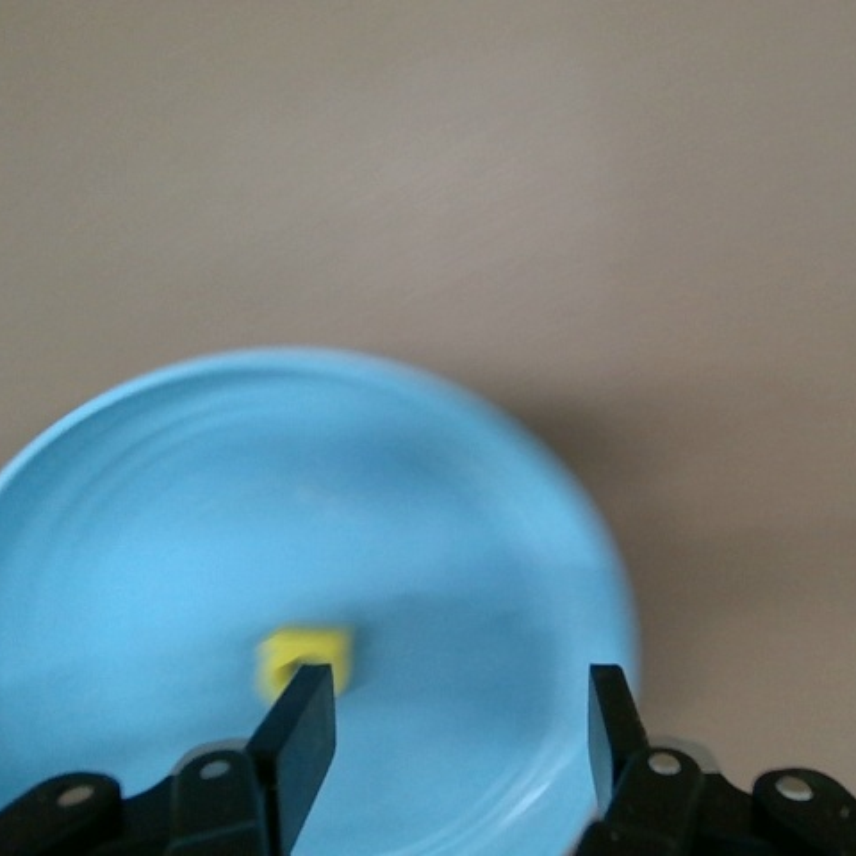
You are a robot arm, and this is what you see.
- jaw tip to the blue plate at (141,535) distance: 109 millimetres
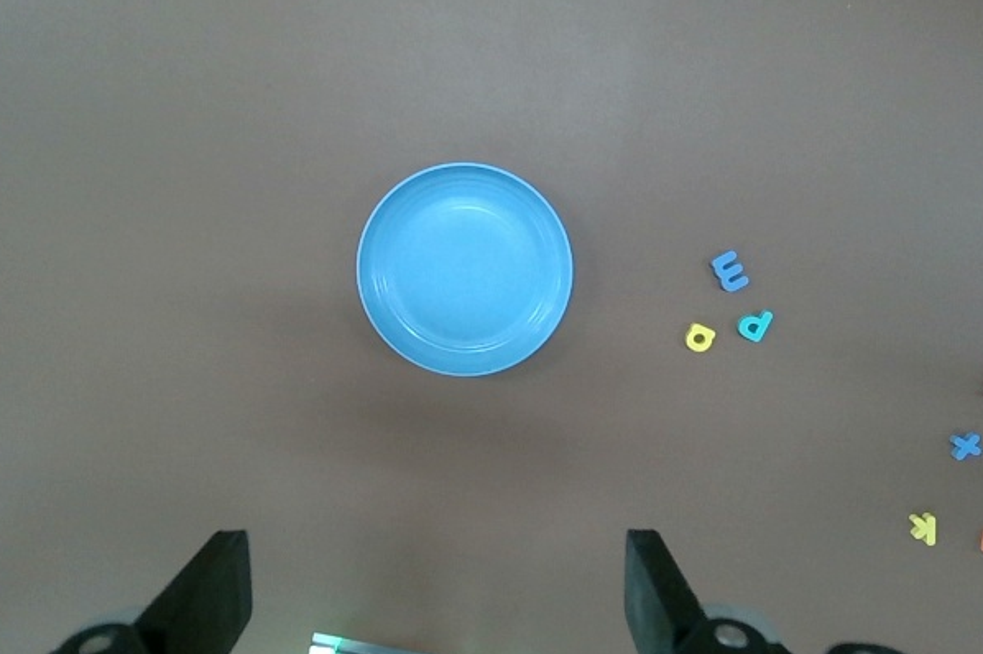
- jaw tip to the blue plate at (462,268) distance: 446 millimetres
